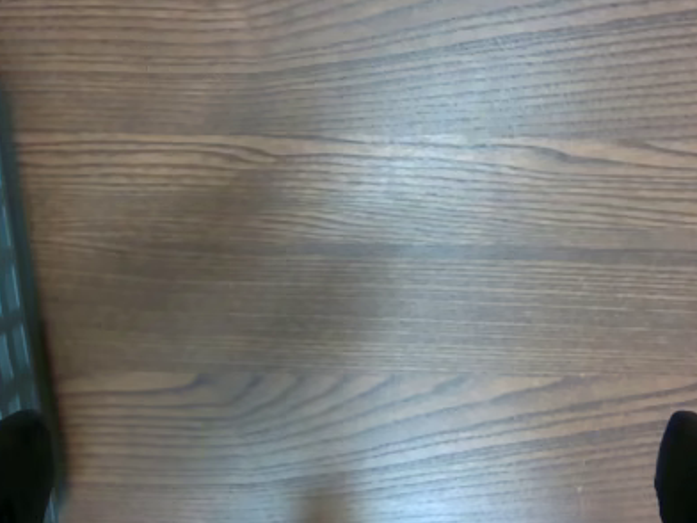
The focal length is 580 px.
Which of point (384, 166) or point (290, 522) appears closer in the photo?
point (384, 166)

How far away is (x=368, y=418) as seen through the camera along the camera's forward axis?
1.338 feet

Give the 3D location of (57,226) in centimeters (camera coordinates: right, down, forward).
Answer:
(-19.8, -2.4, 39.0)

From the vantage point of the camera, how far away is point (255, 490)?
0.414 metres

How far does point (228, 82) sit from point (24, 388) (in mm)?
230

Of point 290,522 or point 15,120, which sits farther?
point 290,522

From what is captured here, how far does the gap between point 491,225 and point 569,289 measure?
70 millimetres

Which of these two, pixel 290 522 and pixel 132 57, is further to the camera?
pixel 290 522

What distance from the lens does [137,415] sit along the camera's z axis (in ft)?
1.335

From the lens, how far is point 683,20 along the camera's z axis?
37.6cm

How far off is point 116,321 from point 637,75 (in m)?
0.390

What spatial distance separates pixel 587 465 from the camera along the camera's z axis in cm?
41.3

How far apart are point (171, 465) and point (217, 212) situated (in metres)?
0.182

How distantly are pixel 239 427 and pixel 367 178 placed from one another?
195 millimetres

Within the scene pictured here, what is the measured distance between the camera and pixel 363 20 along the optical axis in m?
0.374

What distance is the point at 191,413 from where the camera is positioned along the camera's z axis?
0.407 metres

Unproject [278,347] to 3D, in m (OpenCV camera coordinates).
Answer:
(-0.048, 0.059, 0.401)

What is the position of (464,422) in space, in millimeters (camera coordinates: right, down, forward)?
(81, 112, 409)

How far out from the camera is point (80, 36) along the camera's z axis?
374 mm

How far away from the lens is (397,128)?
0.383 m

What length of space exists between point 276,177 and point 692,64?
11.35 inches
